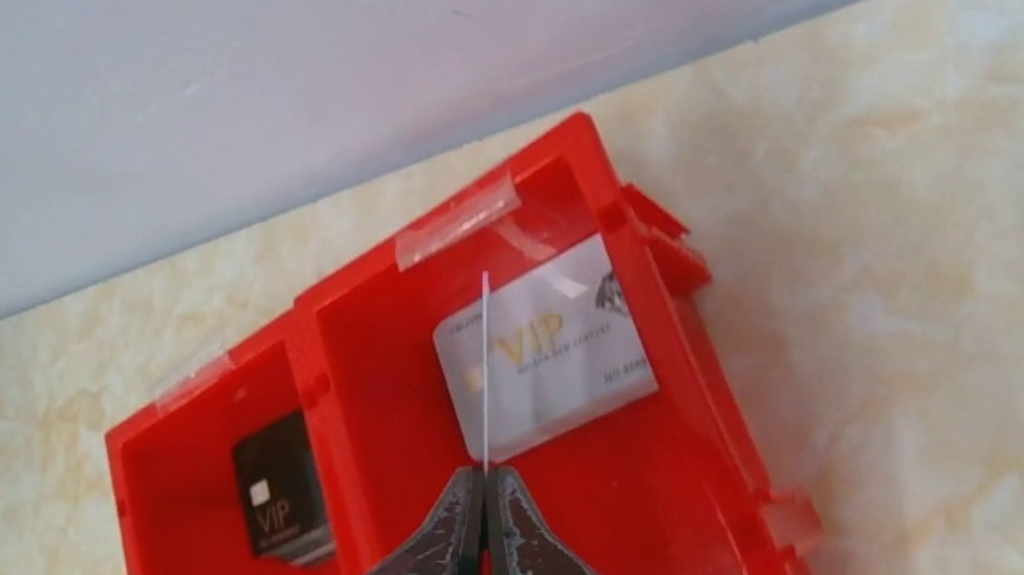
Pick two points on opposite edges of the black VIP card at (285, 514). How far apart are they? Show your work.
Actual size ≈ 6.1 cm
Opposite edges: (266, 426), (296, 563)
Apparent size = sqrt((296 - 266)^2 + (563 - 426)^2) = 140 px
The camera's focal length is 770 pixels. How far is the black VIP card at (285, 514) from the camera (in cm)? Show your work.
Distance from the camera = focal length * actual size / apparent size = 770 * 6.1 / 140 = 33.5 cm
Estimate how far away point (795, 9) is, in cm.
26.3
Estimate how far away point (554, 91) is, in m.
0.31
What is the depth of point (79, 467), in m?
0.47
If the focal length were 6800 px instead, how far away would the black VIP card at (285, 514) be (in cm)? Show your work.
Distance from the camera = focal length * actual size / apparent size = 6800 * 6.1 / 140 = 296.3 cm
